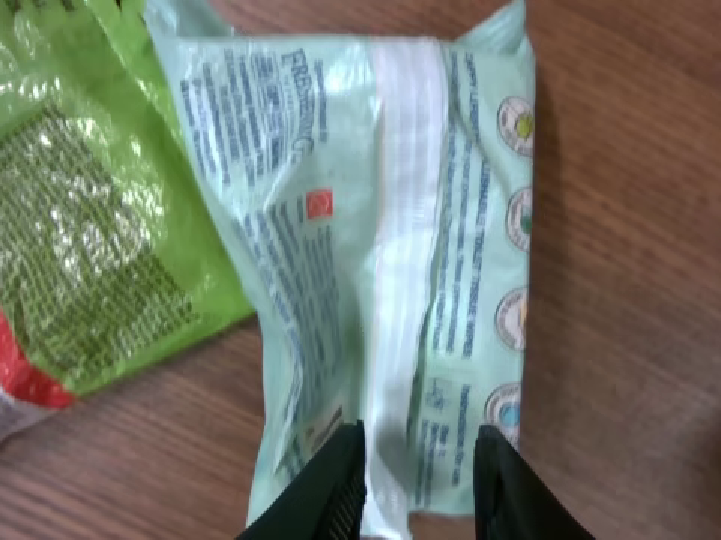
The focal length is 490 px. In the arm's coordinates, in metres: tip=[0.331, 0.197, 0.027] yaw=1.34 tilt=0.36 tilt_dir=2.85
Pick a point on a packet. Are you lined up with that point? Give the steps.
Packet: at (361, 134)
Where the gripper would land: (416, 412)
Error right in the picture: about -0.012 m
Error up in the picture: about 0.062 m
Picture right, in the arm's axes = (cos(yaw), sin(yaw)) = (cos(1.34), sin(1.34)) = (0.229, 0.973)
Picture up, in the arm's axes = (-sin(yaw), cos(yaw)) = (-0.973, 0.229)
Move = error right * picture right + error up * picture up = -0.012 * (0.229, 0.973) + 0.062 * (-0.973, 0.229) = (-0.063, 0.003) m
New position = tip + move = (0.331, 0.197) + (-0.063, 0.003) = (0.268, 0.200) m
Length of the move = sqrt((-0.063)^2 + 0.003^2) = 0.063 m
Lined up (within 0.02 m)? 0.063 >= 0.02, so no
